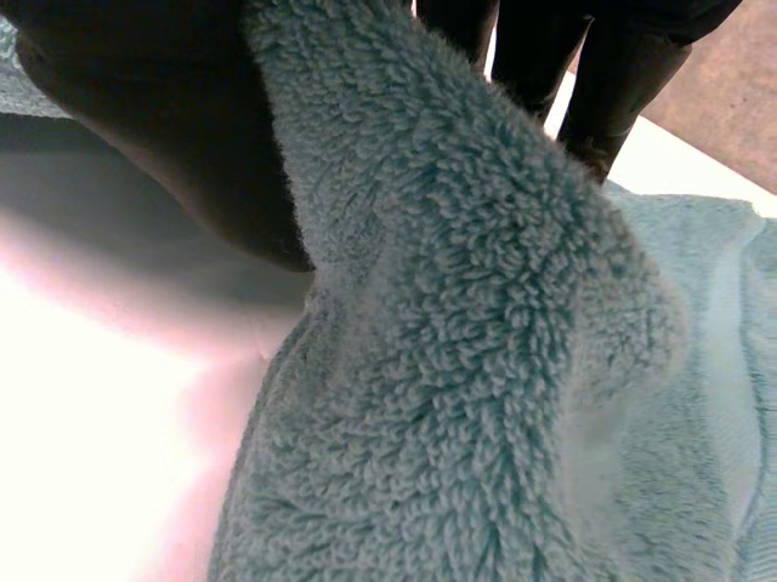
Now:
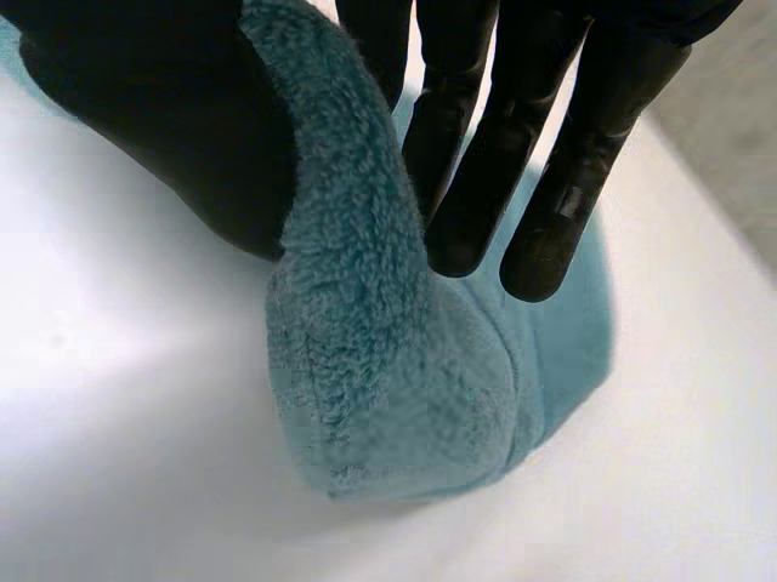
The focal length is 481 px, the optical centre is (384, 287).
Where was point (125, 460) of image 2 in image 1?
out of view
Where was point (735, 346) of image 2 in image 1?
out of view
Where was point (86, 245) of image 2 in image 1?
[20, 401]
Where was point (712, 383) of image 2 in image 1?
out of view
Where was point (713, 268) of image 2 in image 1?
out of view
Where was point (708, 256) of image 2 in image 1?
out of view
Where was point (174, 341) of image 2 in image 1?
[179, 545]
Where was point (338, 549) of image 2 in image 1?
out of view
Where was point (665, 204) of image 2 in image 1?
[776, 210]
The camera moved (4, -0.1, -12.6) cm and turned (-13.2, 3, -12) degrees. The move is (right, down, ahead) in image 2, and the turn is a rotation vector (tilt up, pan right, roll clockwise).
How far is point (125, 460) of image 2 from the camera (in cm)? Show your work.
Same point in image 1: out of view, so can't triangulate
Estimated depth ≈ 26.6 cm
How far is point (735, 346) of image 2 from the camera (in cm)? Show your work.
Same point in image 1: out of view, so can't triangulate
Estimated depth ≈ 56.0 cm
